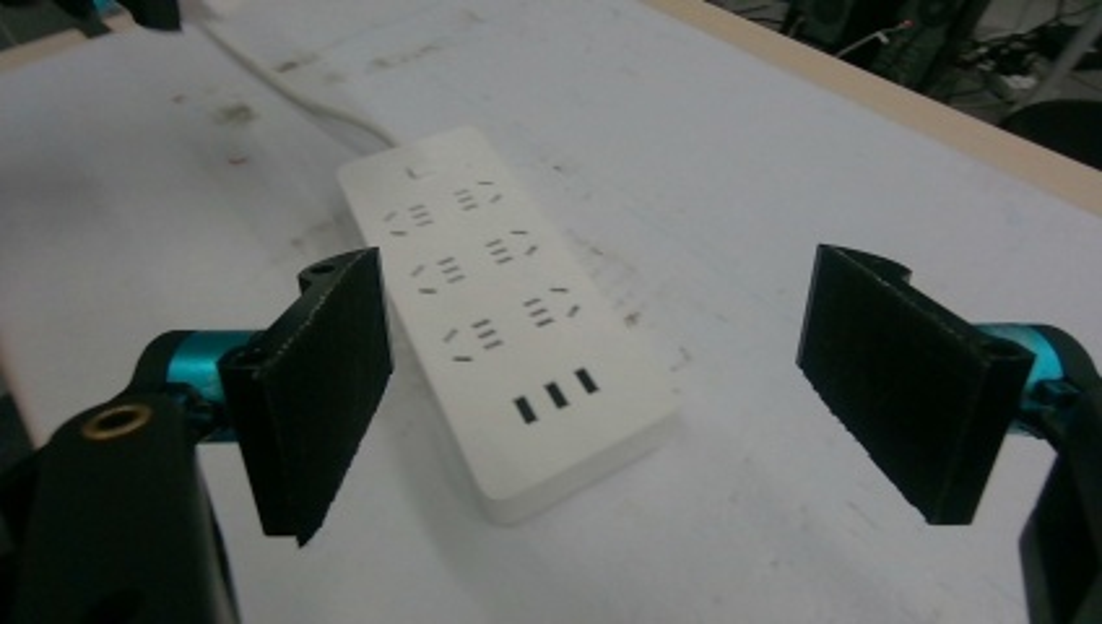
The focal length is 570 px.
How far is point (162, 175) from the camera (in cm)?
35.7
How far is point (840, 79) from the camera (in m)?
0.428
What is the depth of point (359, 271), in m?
0.104
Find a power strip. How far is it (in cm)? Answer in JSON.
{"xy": [549, 383], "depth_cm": 22.9}
